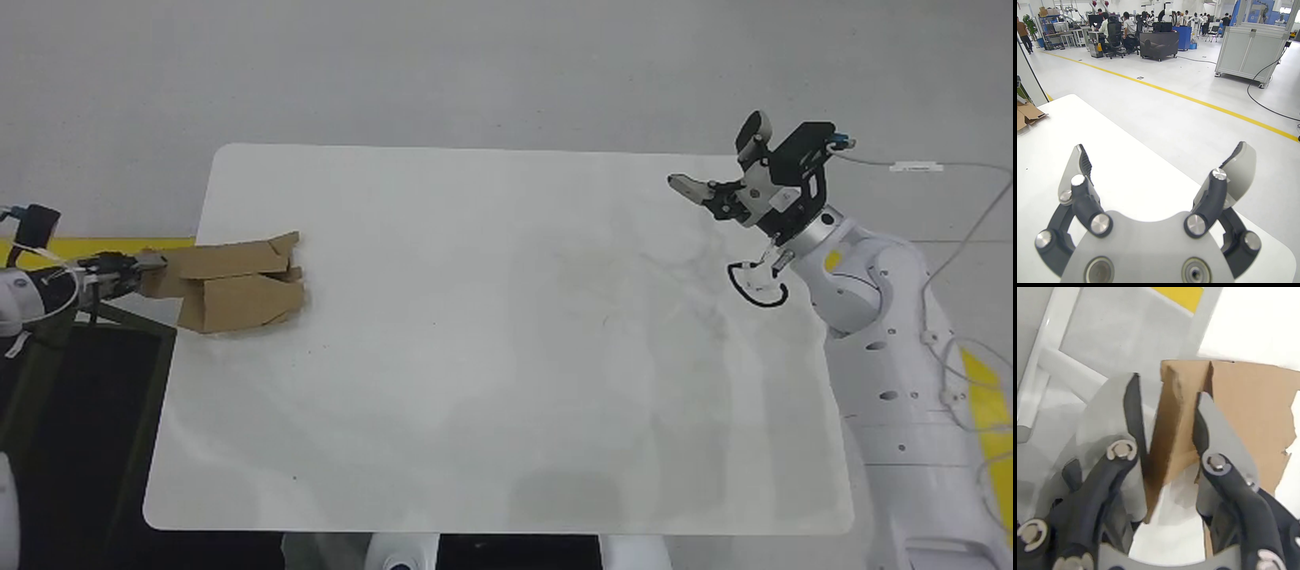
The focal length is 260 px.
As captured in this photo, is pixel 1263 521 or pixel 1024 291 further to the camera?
pixel 1024 291

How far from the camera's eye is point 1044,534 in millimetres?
76

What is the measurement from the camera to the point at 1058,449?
79.4 centimetres

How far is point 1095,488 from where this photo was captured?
8.2 cm

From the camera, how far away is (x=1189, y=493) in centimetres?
19.0

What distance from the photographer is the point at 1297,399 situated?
29.2cm

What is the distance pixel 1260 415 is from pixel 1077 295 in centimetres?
61.9

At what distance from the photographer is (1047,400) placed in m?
0.714

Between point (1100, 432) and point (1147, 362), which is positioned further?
point (1147, 362)

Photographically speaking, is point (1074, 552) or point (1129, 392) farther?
point (1129, 392)

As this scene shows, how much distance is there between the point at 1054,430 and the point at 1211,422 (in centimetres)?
72.6

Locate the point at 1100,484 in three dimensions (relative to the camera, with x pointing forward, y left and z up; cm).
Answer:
(8.4, 1.8, -1.7)

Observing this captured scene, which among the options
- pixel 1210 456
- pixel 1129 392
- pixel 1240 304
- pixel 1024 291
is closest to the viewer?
pixel 1210 456

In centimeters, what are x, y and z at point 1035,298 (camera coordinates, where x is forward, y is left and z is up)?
(59.5, 29.9, 31.4)

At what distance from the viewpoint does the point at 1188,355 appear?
0.161m

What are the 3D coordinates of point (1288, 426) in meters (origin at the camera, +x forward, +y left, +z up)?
(0.235, -0.123, 0.002)

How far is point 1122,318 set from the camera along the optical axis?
75.5 centimetres

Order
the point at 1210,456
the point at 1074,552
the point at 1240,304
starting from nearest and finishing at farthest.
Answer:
the point at 1074,552 < the point at 1210,456 < the point at 1240,304

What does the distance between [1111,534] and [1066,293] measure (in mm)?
678

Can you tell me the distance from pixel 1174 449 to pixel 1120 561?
0.251 feet

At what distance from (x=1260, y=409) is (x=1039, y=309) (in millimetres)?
625

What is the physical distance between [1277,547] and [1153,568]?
3.2 cm

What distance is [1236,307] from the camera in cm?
16.1
